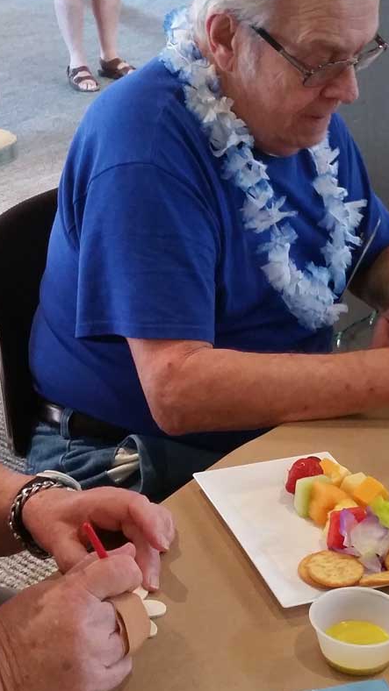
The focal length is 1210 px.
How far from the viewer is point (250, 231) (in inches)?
66.9

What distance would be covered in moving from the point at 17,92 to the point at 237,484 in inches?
192

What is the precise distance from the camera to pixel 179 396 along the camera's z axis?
154 cm

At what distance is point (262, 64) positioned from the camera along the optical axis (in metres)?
1.64

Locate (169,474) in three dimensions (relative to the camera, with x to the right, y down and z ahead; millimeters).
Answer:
(-36, 184, 1710)

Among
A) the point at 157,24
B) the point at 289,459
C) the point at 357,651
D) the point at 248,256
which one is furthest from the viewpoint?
the point at 157,24

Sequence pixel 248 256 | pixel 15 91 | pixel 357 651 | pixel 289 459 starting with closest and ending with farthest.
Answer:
pixel 357 651 < pixel 289 459 < pixel 248 256 < pixel 15 91

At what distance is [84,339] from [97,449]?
0.17m

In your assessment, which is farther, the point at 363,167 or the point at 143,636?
the point at 363,167

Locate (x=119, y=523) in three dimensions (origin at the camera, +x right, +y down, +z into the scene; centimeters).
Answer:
(-8, 18, 124)

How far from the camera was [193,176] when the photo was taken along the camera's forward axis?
163 centimetres

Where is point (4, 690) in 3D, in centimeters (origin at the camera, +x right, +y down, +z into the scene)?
(-16, 29, 100)

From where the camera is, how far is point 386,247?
2.00 m

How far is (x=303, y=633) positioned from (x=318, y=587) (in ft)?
0.21

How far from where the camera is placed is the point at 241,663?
1076mm

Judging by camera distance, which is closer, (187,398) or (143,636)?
(143,636)

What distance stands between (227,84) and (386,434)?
0.55m

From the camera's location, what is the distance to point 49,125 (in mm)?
5437

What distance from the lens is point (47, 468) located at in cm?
183

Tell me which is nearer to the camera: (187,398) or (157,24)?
(187,398)

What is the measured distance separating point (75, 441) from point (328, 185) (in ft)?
1.78

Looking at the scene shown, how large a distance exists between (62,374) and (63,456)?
0.12 m

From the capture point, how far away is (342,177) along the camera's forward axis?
75.9 inches
